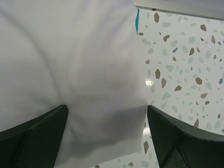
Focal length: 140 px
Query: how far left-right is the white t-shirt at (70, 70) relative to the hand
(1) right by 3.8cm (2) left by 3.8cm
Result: (2) left by 3.8cm
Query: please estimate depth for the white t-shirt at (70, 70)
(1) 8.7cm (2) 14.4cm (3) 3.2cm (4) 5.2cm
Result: (2) 14.4cm
